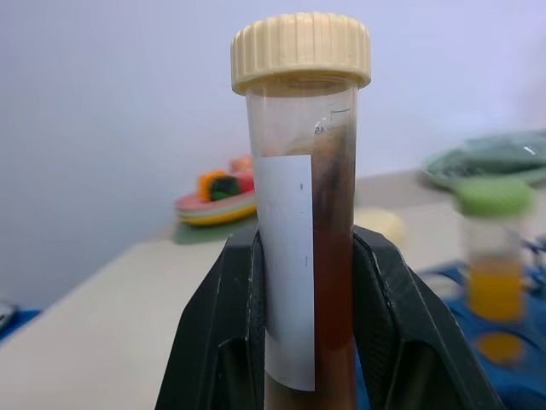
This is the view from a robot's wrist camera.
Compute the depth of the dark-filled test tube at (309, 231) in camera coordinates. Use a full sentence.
From the lens, the dark-filled test tube at (309, 231) is about 7.6 cm away.
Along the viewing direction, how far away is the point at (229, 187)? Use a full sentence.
Relative to the camera, the point at (229, 187) sits at a depth of 58.3 cm.
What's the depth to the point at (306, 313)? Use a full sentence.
The estimated depth of the point at (306, 313) from the camera is 8.0 cm.
